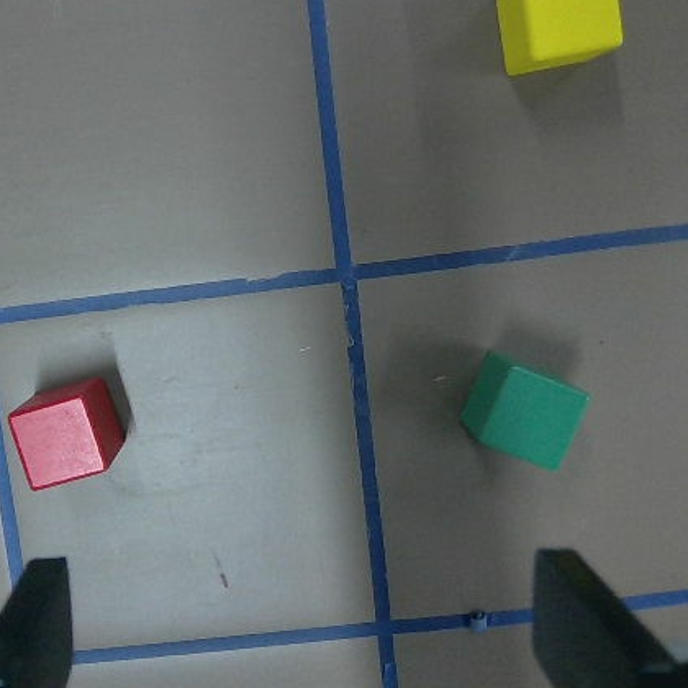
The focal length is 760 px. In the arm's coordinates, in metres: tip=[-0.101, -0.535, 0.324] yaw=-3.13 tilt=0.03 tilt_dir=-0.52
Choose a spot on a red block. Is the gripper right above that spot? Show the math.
Red block: pixel (66, 430)
Where the gripper would land: (271, 341)
Gap right in the image ~ -0.121 m
Gap up in the image ~ -0.044 m
Image right, in the arm's axes = (cos(yaw), sin(yaw)) = (cos(-3.13), sin(-3.13)) = (-1.000, -0.012)
Image up, in the arm's axes = (-sin(yaw), cos(yaw)) = (0.012, -1.000)
Move = gap right * image right + gap up * image up = -0.121 * (-1.000, -0.012) + (-0.044) * (0.012, -1.000) = (0.120, 0.045) m
New position = tip + move = (-0.101, -0.535) + (0.120, 0.045) = (0.019, -0.490) m
Length of the move = sqrt(0.120**2 + 0.045**2) = 0.128 m
Lined up (within 0.02 m)? 0.128 >= 0.02, so no
